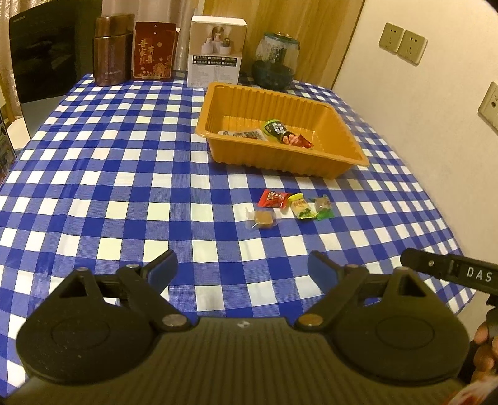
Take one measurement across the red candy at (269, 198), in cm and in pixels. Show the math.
Physical size ≈ 3.6 cm
Endpoints: (260, 197), (286, 202)
Apparent size = √((286 - 260)² + (202 - 197)²) = 26 px
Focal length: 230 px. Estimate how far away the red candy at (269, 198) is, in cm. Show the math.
Depth = focal length × physical size / apparent size = 230 × 3.6 / 26 = 31.8 cm
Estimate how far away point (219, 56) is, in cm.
49.5
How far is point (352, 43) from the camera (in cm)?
61.6
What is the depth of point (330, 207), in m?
0.32
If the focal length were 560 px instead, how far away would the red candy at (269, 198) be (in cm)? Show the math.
Depth = focal length × physical size / apparent size = 560 × 3.6 / 26 = 77.5 cm
